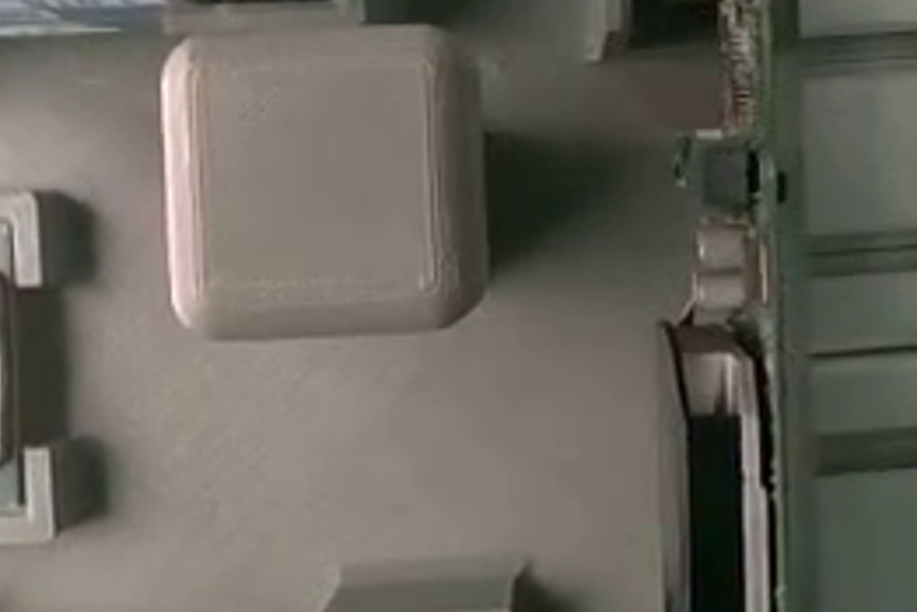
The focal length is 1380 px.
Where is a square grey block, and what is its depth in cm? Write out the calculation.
Location: (323, 148)
Endpoints: (169, 189), (480, 175)
Apparent span = sqrt((480 - 169)**2 + (189 - 175)**2) = 311 px
Physical span ~ 2.9 cm
Depth = focal length * physical span / apparent span = 1380 * 2.9 / 311 = 12.9 cm
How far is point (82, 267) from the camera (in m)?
0.27
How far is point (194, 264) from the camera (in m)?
0.13
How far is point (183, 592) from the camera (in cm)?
26.8
